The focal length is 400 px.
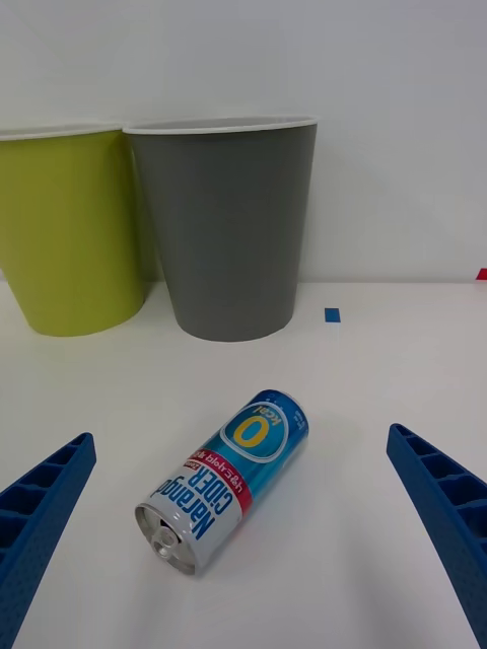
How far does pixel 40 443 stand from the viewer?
342mm

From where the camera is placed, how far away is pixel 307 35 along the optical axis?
1.486 ft

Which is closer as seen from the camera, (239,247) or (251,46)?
(239,247)

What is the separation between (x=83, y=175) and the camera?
0.399 m

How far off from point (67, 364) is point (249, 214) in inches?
10.11

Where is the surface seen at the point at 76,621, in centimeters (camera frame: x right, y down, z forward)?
(-9.3, 16.8, 22.5)

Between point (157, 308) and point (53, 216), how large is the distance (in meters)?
0.185

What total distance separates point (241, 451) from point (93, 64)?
0.502 m

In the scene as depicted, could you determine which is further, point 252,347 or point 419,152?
point 419,152

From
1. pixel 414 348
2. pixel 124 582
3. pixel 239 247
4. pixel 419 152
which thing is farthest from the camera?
pixel 419 152

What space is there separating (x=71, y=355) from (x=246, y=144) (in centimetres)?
29.8

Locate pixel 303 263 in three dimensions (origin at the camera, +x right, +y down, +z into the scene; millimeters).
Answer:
(97, -97, 602)

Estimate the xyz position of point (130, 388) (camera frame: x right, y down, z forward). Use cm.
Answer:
(-11.0, 6.2, 40.2)

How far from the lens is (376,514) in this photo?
273 millimetres

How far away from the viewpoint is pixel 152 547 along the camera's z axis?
0.251 m

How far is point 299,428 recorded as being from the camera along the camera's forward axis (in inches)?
11.71

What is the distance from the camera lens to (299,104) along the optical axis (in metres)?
0.491

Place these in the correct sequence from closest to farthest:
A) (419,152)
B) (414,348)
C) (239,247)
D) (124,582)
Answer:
(124,582) < (239,247) < (414,348) < (419,152)

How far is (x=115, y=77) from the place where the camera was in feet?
1.624

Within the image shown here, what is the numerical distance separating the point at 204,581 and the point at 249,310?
0.890ft

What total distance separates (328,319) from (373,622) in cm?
33.6

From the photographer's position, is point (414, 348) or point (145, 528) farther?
point (414, 348)

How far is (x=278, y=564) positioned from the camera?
0.248 m
